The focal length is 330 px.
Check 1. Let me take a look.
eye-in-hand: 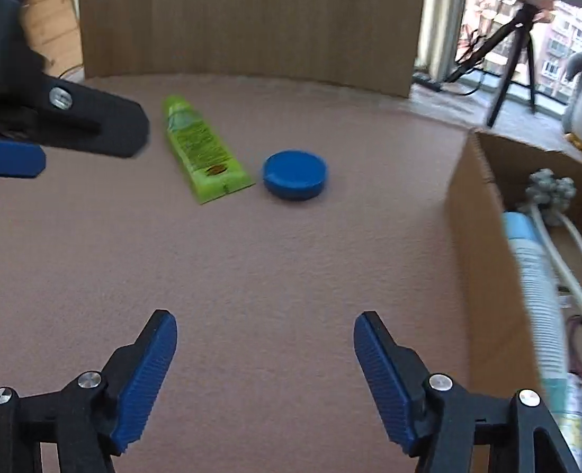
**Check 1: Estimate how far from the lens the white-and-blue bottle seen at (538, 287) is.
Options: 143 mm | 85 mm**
143 mm

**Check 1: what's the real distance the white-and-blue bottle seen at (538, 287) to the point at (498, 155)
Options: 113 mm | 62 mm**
113 mm

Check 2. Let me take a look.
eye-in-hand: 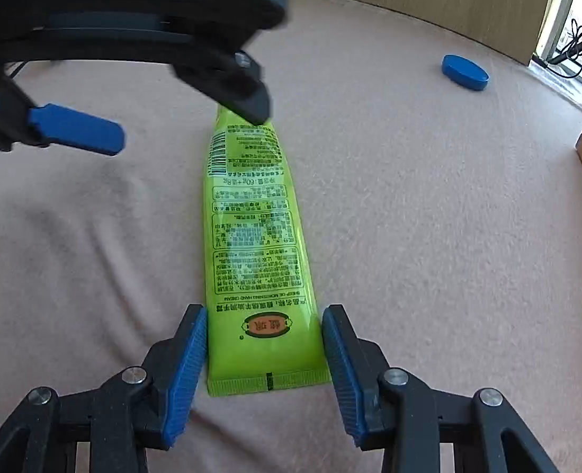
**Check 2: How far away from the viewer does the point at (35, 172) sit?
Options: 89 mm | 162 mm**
162 mm

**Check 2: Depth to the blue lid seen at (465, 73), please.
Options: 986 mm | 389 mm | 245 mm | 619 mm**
245 mm

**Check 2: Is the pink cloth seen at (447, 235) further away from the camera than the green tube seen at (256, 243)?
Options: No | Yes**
Yes

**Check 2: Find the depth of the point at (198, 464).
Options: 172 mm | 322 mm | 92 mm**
92 mm

